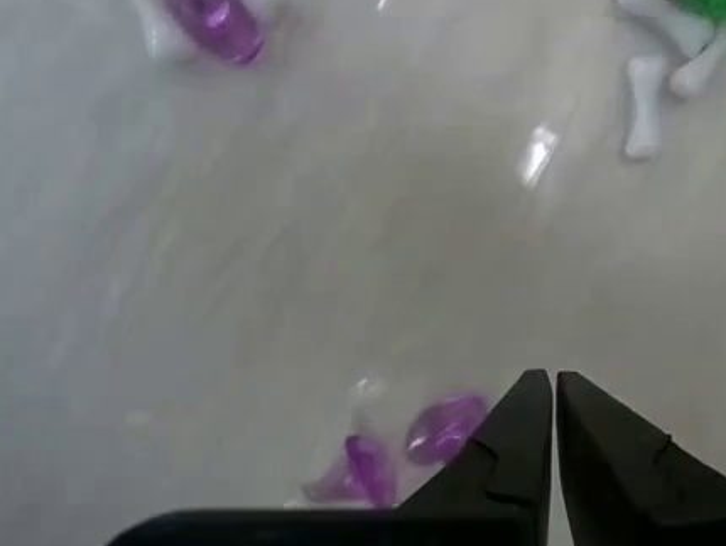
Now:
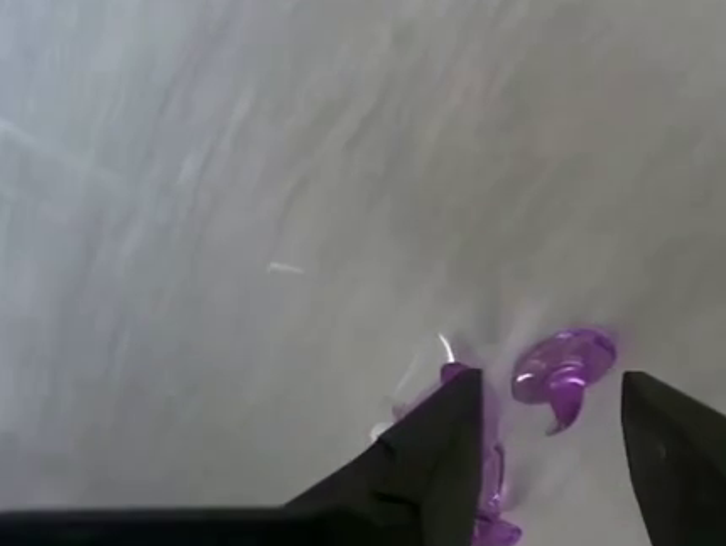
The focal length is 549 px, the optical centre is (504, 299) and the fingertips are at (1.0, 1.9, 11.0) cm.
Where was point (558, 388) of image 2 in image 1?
[442, 444]
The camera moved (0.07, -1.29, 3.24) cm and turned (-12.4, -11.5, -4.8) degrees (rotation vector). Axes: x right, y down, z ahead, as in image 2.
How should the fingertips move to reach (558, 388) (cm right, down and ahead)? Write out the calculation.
Match in image 1: (442, 444)
Lens distortion: small
Corrected for the turn = (442, 444) rotated by (12.4, 11.5, 4.8) degrees = (546, 321)
Parallax in y = 321 - 388 = -67 px
Pixels from centre = 321 - 299 = 22 px
Depth = (focal length * move down - pixels from centre * move ahead) / parallax = (549 * (-1.29) - 22 * 3.24) / (-67) = (-708.21 - 71.28) / (-67) = -779.49 / (-67) = 11.6 cm
Right of the camera = (x - centre x) * depth / focal length = (558 - 504) * 11.6 / 549 = 1.1 cm
Down from the camera = (y - centre y) * depth / focal length = (388 - 299) * 11.6 / 549 = 1.9 cm
From the fingertips = (right, down, depth) - fingertips = (1.1, 1.9, 11.6) - (1.0, 1.9, 11.0) = (0.1, 0.0, 0.6) cm
If I closed now, would that point be between the fingertips? maybe
